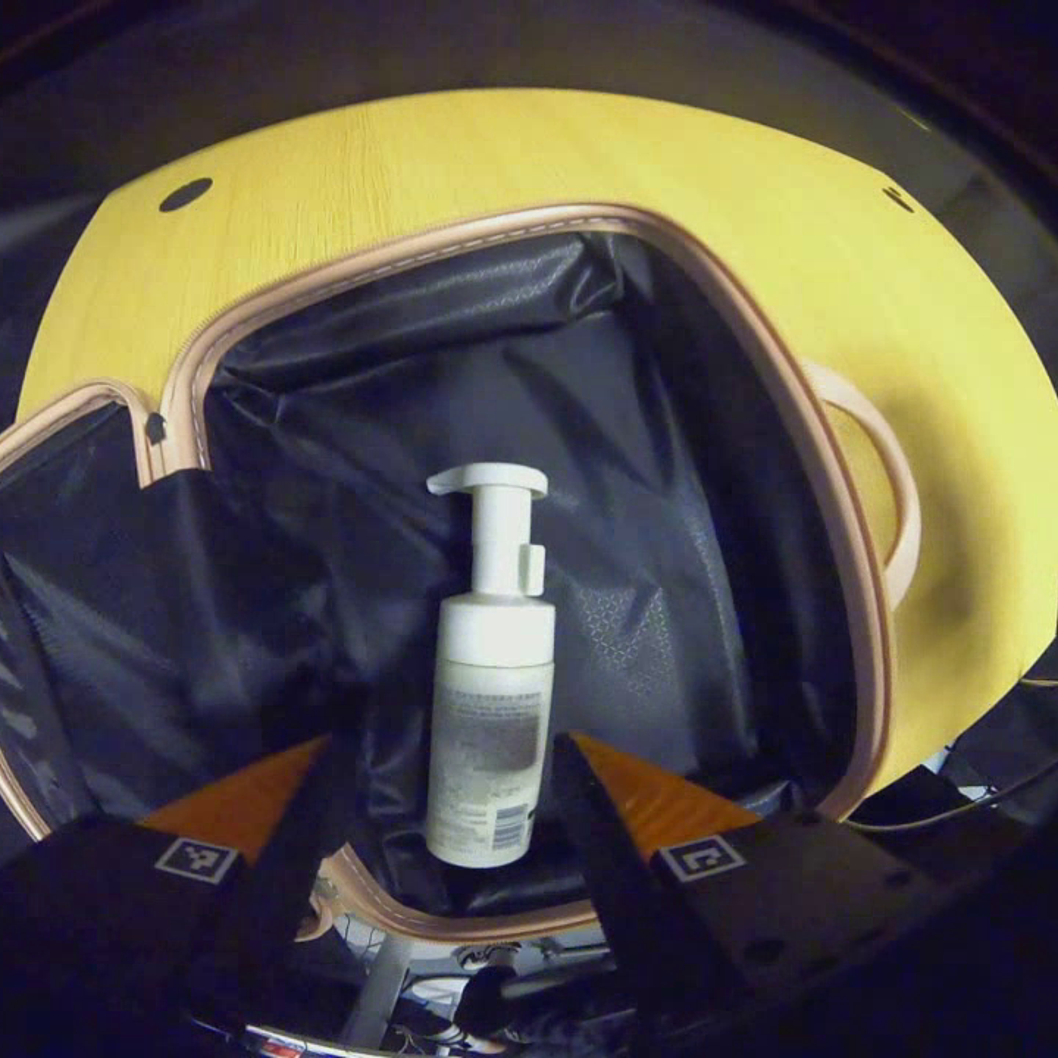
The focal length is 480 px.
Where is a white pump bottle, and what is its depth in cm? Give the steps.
Location: (498, 622)
Endpoints: (437, 665), (553, 665)
Apparent size = 553 - 437 = 116 px
Actual size ~ 4.1 cm
Depth = focal length * actual size / apparent size = 480 * 4.1 / 116 = 17.0 cm
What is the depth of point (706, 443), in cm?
17.8
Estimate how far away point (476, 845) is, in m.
0.152
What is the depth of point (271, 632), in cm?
16.4
